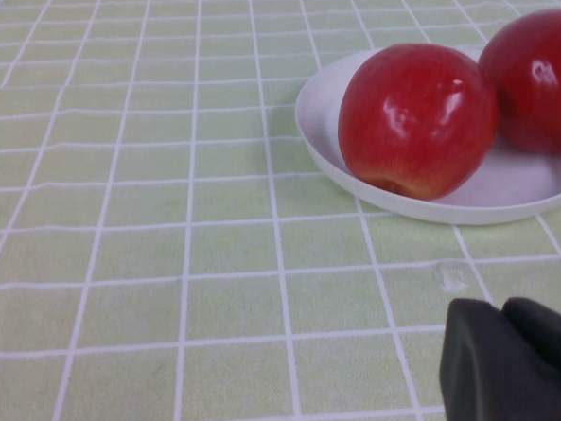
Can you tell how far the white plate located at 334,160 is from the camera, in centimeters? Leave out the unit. 35.3
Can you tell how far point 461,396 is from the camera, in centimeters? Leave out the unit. 8.3
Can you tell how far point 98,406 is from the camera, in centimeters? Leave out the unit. 23.4
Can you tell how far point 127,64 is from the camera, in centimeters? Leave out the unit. 45.8
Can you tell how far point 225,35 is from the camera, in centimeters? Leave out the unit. 49.8
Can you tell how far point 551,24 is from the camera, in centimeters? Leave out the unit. 31.8
